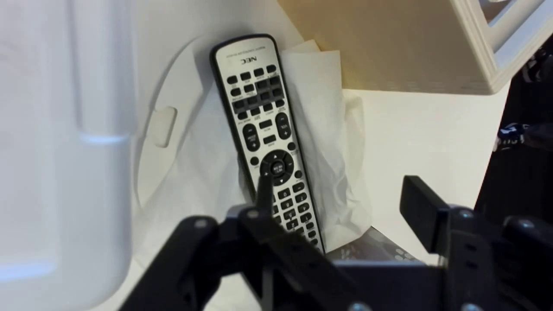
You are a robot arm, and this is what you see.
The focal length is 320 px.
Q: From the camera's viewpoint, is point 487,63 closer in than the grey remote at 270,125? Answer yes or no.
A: yes
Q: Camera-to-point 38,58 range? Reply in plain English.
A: Its depth is about 10.3 centimeters.
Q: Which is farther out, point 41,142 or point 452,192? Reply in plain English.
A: Point 452,192 is the more distant one.
